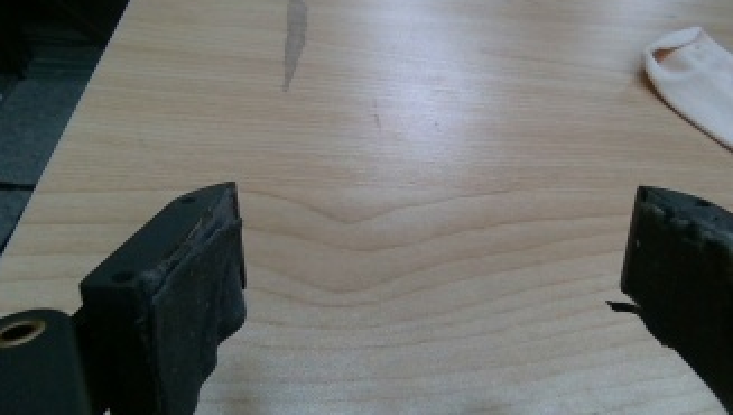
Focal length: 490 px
How far off is the spot at pixel x=155, y=41 from whoever took this picture? Reply in plain English.
Estimated at 7.9 inches.
How far off is the spot at pixel x=427, y=288 from whoever took this picture? Reply in plain English.
Estimated at 5.4 inches.
How far off is the spot at pixel x=117, y=37 from whoever took this picture? Reply in plain English.
Estimated at 7.8 inches.
How far off is the spot at pixel x=489, y=45 from whoever took this picture? Reply in plain English.
Estimated at 9.2 inches.
